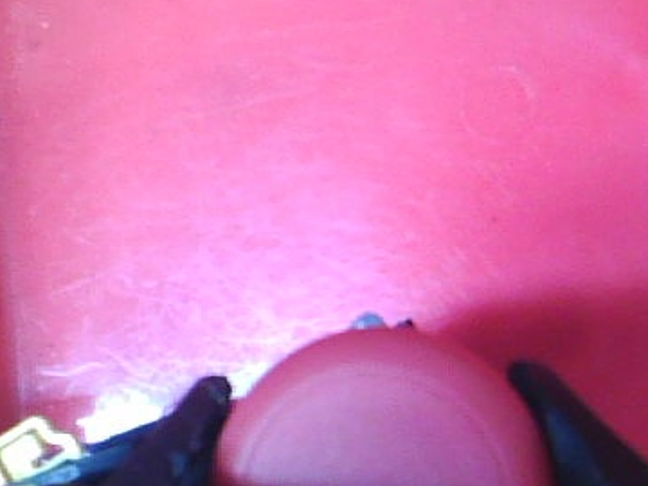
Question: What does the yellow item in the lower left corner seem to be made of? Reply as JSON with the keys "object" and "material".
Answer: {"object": "yellow item in the lower left corner", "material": "plastic, it seems"}

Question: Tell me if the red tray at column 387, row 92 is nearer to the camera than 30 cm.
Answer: yes

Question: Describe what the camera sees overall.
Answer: A scuffed, shiny reddish-pink surface fills most of the view, with a bright glare on it. At the bottom, a rounded red object sits between two dark gripper fingers. A small yellow piece shows in the lower left corner.

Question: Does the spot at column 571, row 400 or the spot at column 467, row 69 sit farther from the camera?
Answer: the spot at column 467, row 69

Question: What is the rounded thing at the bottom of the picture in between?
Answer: Two dark gripper fingers

